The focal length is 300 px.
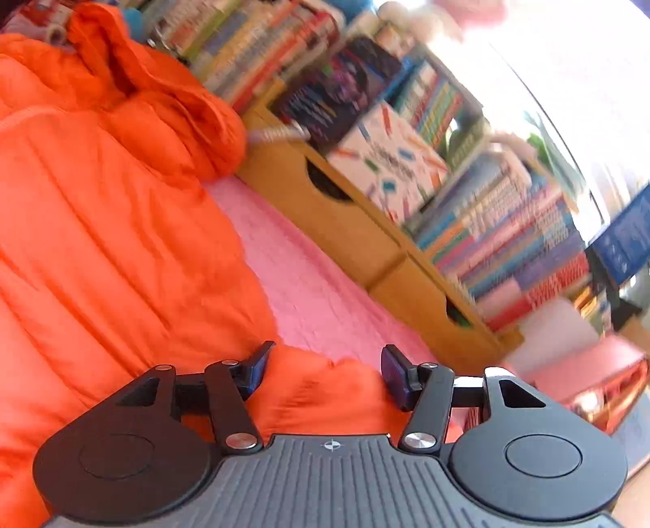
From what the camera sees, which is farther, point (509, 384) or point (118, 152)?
point (118, 152)

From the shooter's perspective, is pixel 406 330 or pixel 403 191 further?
pixel 406 330

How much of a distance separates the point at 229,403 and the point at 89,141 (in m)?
0.164

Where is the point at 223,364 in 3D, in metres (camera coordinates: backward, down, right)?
(-0.095, 0.029, -0.037)

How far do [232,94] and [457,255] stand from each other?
0.358 meters

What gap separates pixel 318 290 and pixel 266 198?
0.405ft

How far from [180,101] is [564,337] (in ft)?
1.754

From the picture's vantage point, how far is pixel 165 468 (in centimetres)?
4.3

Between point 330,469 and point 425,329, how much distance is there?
361 millimetres

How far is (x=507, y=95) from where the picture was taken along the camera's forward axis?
40.2cm

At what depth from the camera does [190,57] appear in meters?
0.298

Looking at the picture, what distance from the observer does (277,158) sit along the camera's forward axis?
312 mm

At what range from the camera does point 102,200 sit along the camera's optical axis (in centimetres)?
10.8

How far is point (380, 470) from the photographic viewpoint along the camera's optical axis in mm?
48

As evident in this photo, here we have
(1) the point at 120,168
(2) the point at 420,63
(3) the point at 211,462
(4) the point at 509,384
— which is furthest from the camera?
(2) the point at 420,63

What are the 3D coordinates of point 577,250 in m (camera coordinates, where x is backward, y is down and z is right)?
(-0.375, -0.047, 0.398)

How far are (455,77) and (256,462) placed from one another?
0.458 m

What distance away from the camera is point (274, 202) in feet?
1.090

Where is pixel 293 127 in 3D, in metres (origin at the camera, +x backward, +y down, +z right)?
(-0.296, -0.163, -0.042)

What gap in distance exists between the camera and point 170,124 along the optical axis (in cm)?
17.9

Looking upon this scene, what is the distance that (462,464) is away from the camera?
0.047 m

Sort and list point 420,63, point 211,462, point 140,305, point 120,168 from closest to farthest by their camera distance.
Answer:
point 211,462 < point 140,305 < point 120,168 < point 420,63

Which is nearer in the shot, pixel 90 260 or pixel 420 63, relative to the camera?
pixel 90 260
